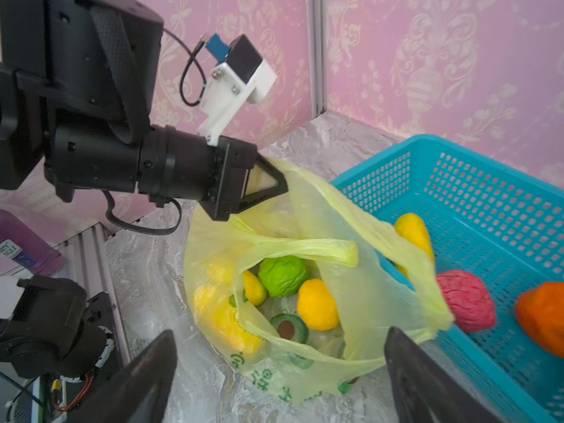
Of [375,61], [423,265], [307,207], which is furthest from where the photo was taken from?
[375,61]

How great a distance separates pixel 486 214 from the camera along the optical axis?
392 millimetres

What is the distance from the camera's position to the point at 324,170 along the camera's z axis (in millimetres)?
580

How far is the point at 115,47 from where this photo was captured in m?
0.12

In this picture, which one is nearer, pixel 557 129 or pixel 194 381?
pixel 194 381

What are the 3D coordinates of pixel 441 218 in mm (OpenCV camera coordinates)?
(293, 11, 442)

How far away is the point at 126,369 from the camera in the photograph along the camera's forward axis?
0.07 m

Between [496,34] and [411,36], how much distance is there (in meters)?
0.15

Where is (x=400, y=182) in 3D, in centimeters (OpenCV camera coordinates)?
(22.6, -5.3, 45.8)

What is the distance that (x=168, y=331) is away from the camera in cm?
9.2

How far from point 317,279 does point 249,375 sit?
14.9cm

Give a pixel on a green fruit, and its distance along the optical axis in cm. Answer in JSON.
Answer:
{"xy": [282, 274], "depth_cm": 35.0}

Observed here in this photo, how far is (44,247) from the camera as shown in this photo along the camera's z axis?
1.521ft

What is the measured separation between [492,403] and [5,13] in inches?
19.45

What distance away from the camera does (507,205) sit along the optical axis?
0.36 meters

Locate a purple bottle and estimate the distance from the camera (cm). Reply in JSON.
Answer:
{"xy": [7, 235], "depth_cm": 40.7}

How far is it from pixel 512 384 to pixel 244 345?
0.26 metres

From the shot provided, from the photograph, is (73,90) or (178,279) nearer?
(73,90)

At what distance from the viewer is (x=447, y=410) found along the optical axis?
6.3 centimetres
